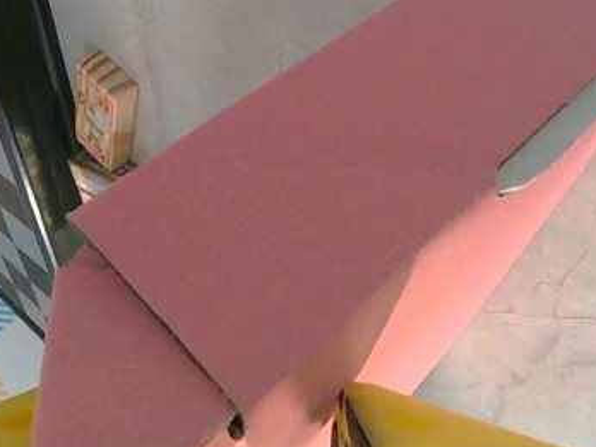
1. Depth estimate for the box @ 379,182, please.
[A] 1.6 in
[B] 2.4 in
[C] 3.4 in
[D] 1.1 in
C
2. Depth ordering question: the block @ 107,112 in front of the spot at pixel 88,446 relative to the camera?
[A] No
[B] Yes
A
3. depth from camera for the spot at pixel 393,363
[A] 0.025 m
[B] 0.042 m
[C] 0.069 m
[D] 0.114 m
D
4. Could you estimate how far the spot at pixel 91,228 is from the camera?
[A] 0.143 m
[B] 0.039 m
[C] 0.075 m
C
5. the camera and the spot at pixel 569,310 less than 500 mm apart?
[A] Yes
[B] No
A
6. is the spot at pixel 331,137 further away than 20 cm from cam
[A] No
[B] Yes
A
